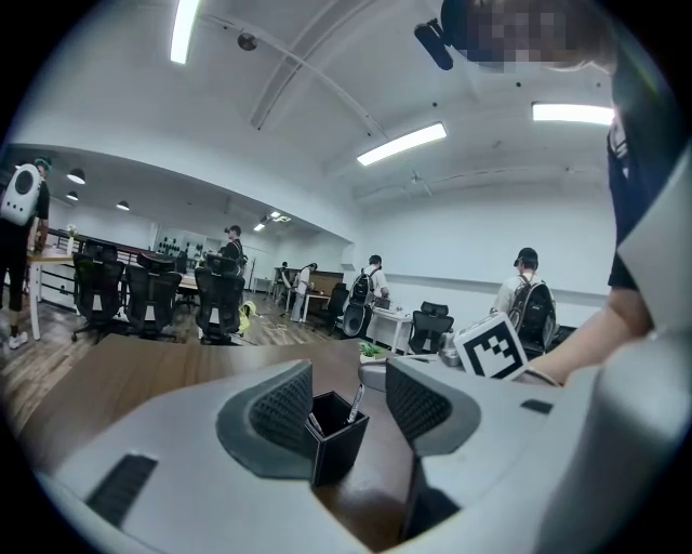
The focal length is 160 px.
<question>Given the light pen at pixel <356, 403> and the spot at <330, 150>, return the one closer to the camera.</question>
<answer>The light pen at pixel <356, 403> is in front.</answer>
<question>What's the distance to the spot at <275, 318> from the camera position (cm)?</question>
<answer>Roughly 367.0 cm.</answer>
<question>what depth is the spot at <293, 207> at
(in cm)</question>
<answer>I'd estimate 271.6 cm.</answer>
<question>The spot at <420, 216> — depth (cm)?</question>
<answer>Approximately 285.4 cm.</answer>
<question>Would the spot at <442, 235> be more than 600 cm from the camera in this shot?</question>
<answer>no</answer>
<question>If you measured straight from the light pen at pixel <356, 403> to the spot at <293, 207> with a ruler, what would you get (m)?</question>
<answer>My estimate is 3.053 m.</answer>
